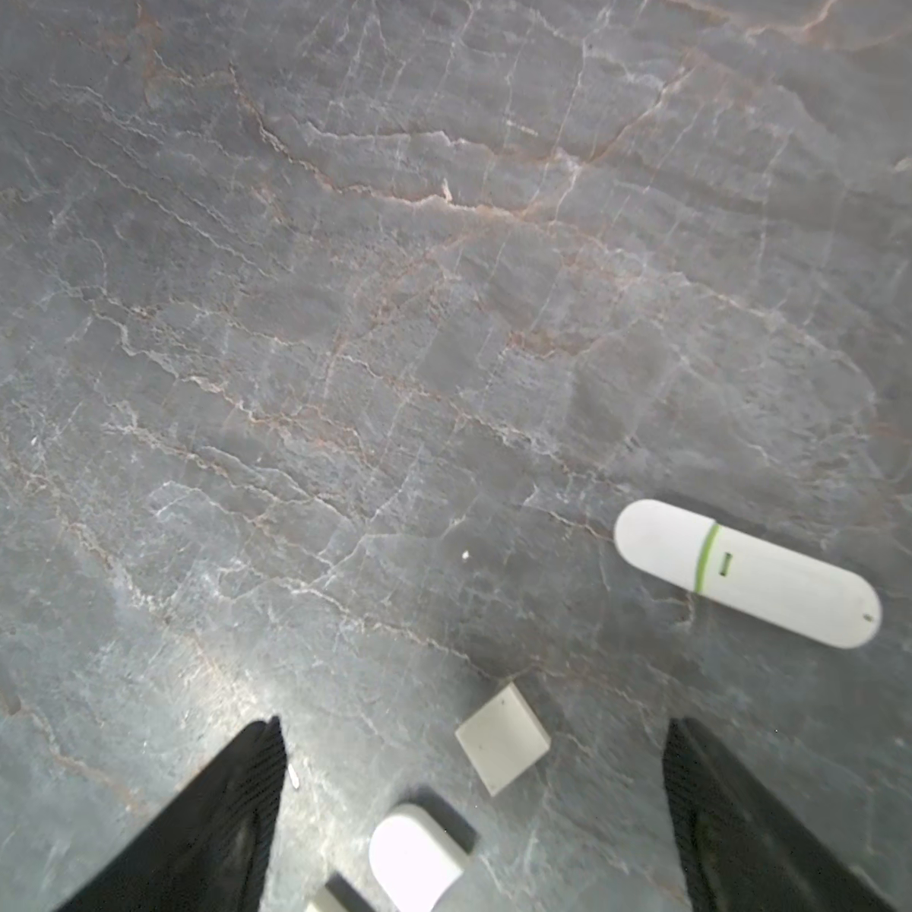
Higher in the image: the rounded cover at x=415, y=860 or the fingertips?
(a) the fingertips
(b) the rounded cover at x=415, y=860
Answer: a
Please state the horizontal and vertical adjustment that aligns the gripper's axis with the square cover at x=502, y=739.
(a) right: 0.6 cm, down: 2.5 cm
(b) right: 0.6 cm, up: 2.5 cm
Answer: a
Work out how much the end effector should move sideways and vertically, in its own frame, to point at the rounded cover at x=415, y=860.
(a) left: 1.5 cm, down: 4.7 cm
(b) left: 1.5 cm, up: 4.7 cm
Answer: a
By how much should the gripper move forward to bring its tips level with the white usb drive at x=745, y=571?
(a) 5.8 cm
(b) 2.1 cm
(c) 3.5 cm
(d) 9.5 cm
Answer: c
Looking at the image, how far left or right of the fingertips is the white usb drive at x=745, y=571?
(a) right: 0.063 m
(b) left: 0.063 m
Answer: a
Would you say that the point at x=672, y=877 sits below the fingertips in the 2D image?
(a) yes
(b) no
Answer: a
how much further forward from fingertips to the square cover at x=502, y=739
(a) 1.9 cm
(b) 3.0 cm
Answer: a
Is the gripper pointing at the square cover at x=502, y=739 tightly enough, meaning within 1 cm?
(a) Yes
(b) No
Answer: b
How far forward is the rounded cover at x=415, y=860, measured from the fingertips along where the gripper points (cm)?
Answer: 0.6 cm
